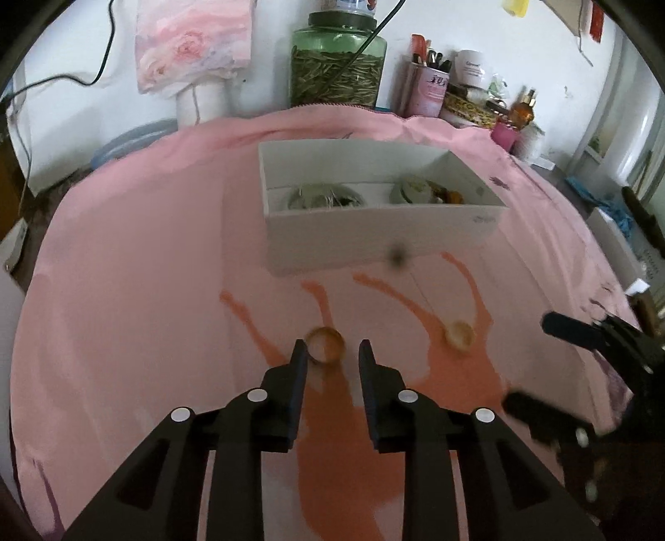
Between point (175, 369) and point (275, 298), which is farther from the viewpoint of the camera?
point (275, 298)

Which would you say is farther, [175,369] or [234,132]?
[234,132]

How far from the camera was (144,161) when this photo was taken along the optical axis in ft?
0.65

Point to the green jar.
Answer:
[333, 68]

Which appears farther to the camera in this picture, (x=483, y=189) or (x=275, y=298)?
(x=483, y=189)

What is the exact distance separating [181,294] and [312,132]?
21.5cm

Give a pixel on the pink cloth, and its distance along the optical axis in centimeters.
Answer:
[125,270], 14.2 centimeters

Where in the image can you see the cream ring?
(458,333)

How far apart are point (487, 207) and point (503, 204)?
1.15 inches

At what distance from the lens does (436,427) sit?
0.06 m

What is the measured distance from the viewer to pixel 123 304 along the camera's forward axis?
0.13 metres

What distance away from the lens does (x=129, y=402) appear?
0.10m

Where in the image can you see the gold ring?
[329, 338]

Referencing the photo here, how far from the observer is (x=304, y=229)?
0.13 metres

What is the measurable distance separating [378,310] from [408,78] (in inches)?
14.78

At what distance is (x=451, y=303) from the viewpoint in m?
0.16

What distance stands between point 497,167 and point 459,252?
0.856ft

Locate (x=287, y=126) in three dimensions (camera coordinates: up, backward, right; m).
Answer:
(0.163, -0.229, -0.048)

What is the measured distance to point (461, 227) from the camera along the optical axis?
0.17 m

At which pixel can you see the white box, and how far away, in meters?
[373, 232], 0.150 meters

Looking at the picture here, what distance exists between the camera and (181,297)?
13.8 centimetres

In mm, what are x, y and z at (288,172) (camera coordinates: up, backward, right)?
(92, -197, -37)
